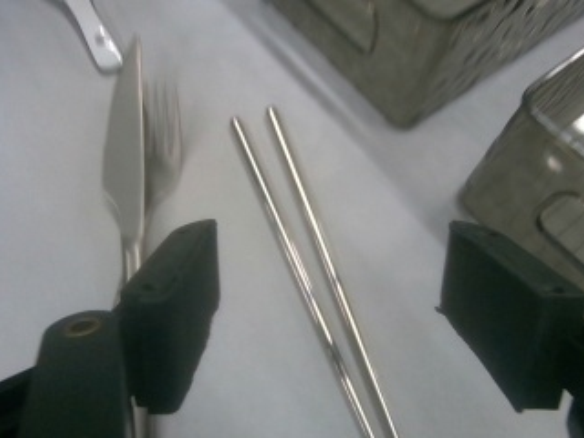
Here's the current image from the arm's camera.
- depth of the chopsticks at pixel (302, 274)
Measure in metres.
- 0.196 m
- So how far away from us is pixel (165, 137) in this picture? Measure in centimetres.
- 23.0 cm
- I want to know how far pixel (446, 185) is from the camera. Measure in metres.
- 0.215 m
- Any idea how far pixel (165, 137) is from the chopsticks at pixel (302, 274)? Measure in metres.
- 0.113 m
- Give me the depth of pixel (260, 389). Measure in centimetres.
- 17.5 cm
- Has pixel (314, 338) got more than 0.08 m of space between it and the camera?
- yes
